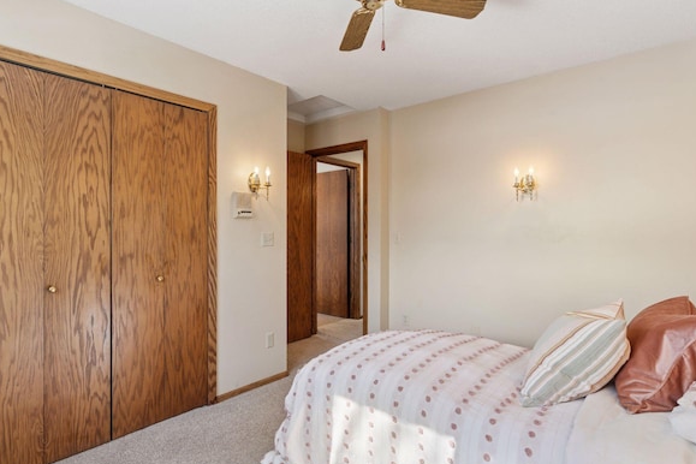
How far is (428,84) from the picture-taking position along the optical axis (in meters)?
3.48

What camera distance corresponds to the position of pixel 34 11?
2.09 metres

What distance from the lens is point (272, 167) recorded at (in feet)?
10.9

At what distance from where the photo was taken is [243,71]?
311cm

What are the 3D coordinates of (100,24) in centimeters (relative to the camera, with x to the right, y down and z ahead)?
(-148, -124, 233)

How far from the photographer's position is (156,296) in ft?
8.49

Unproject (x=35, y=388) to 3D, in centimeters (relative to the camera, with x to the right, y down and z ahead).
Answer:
(-168, 85, 207)

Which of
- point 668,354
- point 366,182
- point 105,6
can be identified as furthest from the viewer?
point 366,182

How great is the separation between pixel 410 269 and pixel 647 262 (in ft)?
6.46

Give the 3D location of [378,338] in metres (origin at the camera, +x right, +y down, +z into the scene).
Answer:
(0.17, 0.61, 2.20)

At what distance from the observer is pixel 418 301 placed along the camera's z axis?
3.99 metres

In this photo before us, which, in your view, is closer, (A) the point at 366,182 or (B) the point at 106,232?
(B) the point at 106,232

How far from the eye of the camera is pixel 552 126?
3.23 m

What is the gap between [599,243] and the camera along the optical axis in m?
3.01

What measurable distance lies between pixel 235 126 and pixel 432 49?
159cm

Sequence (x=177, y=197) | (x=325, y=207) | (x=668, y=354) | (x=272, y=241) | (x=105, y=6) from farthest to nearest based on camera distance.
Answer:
(x=325, y=207) → (x=272, y=241) → (x=177, y=197) → (x=105, y=6) → (x=668, y=354)

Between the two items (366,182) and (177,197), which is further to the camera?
(366,182)

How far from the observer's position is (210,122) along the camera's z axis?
2.88m

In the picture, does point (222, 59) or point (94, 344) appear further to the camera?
point (222, 59)

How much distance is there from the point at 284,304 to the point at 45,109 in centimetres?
216

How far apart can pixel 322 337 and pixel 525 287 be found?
2414 mm

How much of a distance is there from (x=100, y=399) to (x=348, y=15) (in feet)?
9.01

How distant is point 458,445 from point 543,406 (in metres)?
0.35
